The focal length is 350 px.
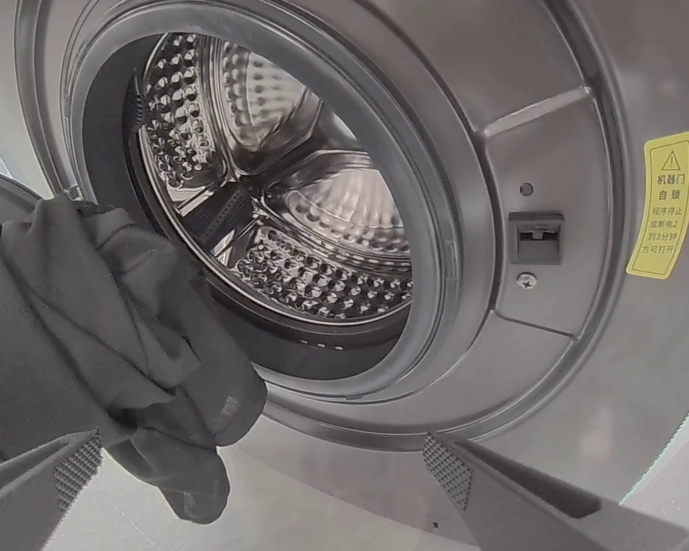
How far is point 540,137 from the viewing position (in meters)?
0.113

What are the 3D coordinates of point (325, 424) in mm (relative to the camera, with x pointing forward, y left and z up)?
(340, 15, -150)

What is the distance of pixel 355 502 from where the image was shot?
465 mm

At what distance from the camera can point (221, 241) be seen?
0.495 metres

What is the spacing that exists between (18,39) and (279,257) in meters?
0.453

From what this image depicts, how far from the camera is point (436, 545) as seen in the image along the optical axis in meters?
0.410

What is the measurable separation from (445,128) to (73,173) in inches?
12.97

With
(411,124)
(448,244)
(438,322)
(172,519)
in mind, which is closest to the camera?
(411,124)

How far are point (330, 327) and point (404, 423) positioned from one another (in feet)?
0.385

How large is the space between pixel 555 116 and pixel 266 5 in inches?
4.46

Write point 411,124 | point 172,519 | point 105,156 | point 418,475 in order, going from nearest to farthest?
point 411,124 → point 105,156 → point 418,475 → point 172,519

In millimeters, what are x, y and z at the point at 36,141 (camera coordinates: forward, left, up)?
(234, 289, 131)

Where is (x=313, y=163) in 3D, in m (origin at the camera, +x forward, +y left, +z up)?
(0.494, 0.042, 0.164)

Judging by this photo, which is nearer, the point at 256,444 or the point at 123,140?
the point at 123,140

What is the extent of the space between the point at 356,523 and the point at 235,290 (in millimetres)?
386

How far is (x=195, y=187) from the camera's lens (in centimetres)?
50.9

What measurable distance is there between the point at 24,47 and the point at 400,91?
0.940ft

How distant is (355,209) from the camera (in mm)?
512

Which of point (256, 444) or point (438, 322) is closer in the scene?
point (438, 322)

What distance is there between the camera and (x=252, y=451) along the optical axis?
554mm

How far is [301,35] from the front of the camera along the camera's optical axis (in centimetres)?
11.7

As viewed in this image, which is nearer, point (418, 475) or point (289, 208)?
point (418, 475)

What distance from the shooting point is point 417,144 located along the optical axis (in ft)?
0.435
